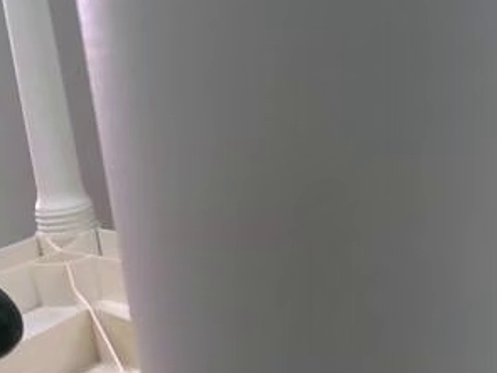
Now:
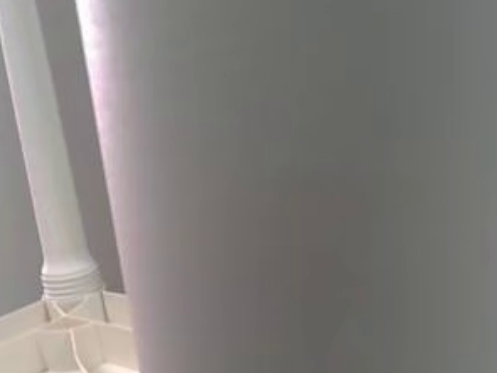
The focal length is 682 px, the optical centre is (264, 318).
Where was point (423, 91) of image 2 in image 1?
out of view
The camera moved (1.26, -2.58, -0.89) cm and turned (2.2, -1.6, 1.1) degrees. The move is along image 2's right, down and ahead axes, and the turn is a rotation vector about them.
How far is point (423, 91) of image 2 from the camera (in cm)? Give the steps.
Match in image 1: out of view, so can't triangulate
Depth: about 4.9 cm
